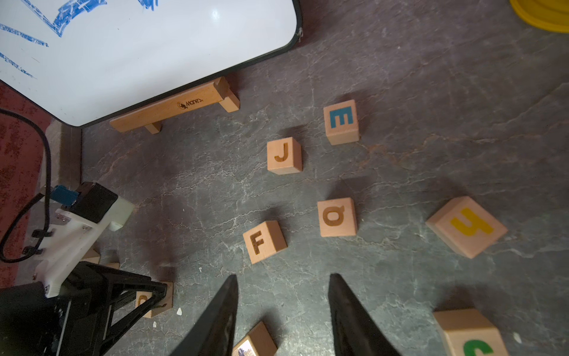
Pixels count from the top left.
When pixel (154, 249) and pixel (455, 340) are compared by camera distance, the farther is pixel (154, 249).
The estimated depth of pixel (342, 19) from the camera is 23.3 centimetres.
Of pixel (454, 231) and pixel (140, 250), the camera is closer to pixel (454, 231).
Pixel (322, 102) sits 22.6 centimetres from the camera.
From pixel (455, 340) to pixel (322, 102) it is 21.2 centimetres.
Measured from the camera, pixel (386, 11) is 21.4 centimetres away.
